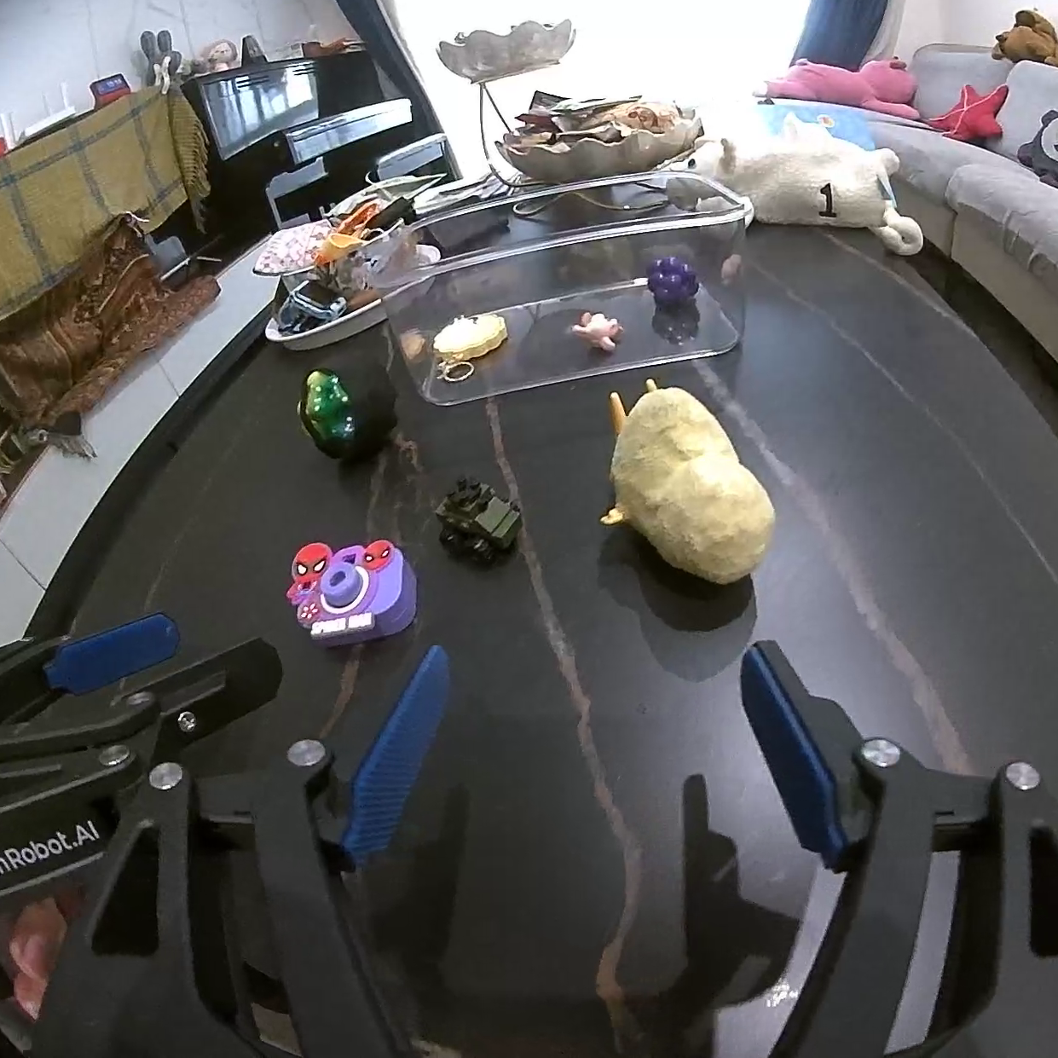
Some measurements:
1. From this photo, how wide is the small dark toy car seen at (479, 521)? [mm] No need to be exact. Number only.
36
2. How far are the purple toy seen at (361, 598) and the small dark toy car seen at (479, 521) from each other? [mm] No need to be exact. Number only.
61
